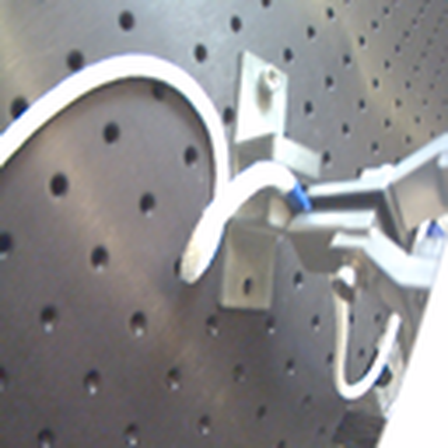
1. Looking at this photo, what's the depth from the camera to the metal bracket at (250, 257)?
Approximately 16.5 cm.
